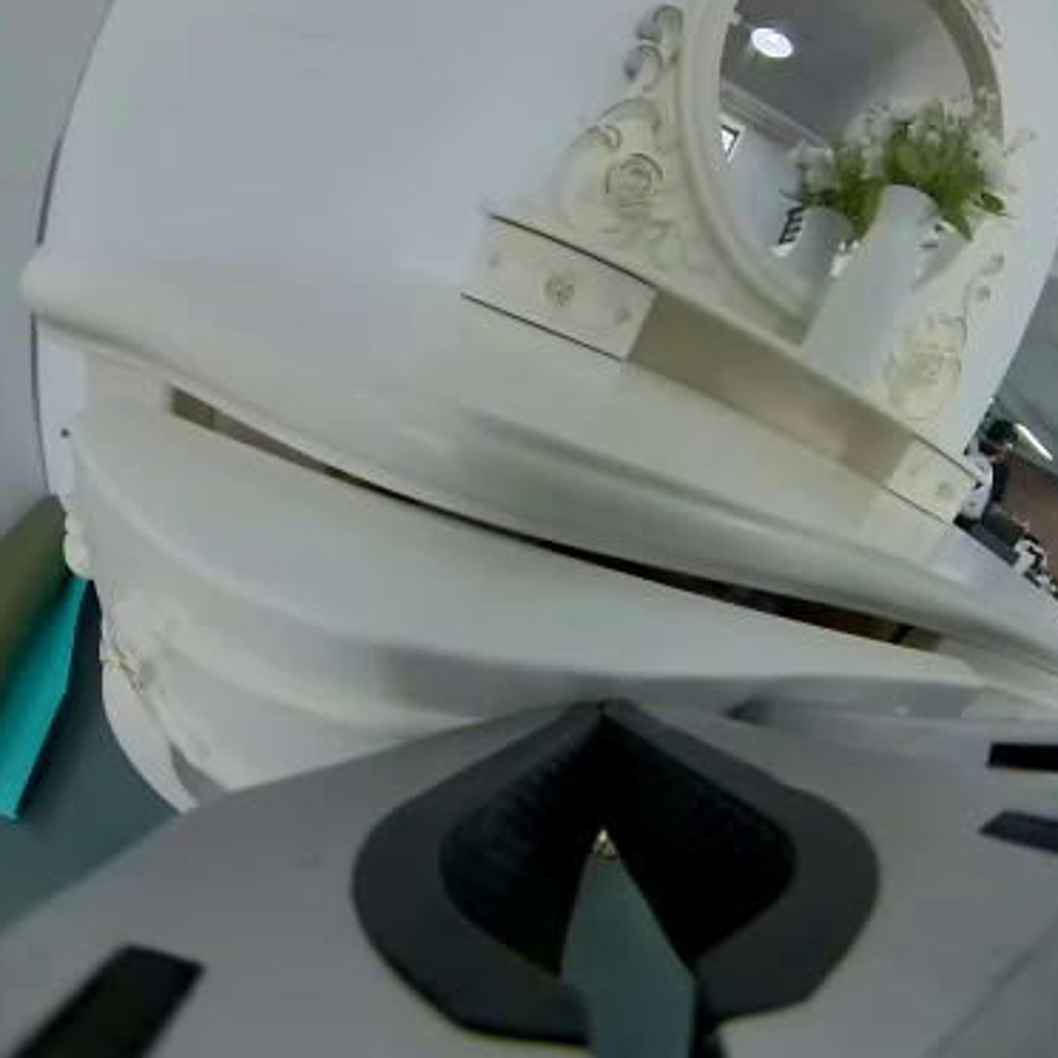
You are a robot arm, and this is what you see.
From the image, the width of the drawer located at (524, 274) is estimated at 71 millimetres.
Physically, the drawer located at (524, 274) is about 161 millimetres in length.
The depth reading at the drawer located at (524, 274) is 354 millimetres.
